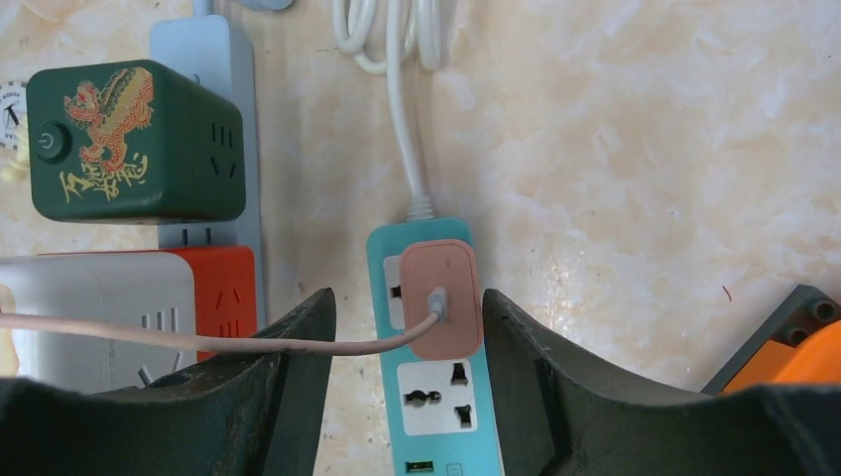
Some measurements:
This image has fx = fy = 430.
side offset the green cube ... Left by 97 millimeters.
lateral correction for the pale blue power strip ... Right by 23 millimeters.
